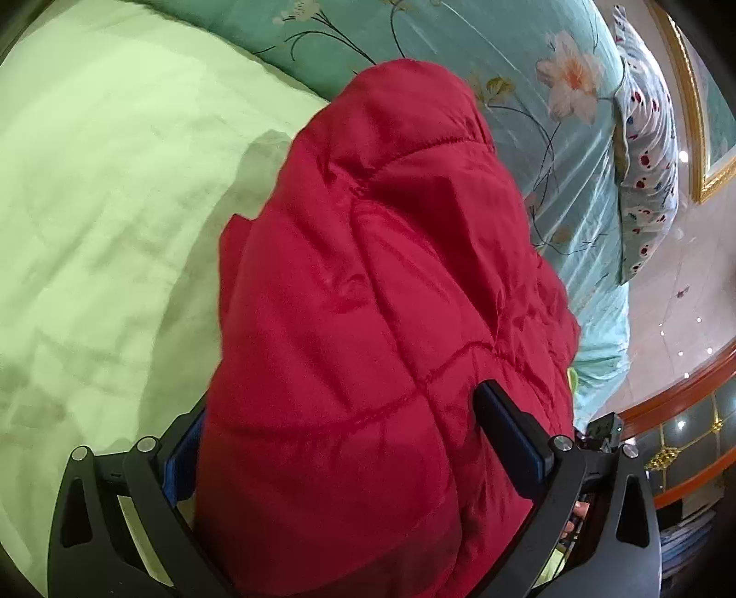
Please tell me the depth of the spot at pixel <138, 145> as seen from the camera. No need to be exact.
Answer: It's about 99 millimetres away.
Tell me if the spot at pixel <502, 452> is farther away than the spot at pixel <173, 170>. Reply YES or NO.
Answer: NO.
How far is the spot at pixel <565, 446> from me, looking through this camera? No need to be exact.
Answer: About 62 millimetres.
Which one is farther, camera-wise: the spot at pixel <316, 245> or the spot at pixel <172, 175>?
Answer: Probably the spot at pixel <172, 175>.
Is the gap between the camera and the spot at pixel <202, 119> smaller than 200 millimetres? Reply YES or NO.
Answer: YES.
